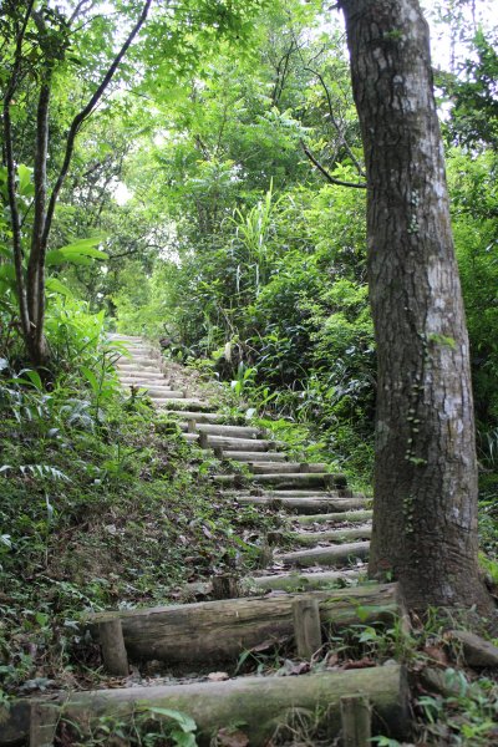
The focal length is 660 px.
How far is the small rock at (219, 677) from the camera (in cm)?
288.9
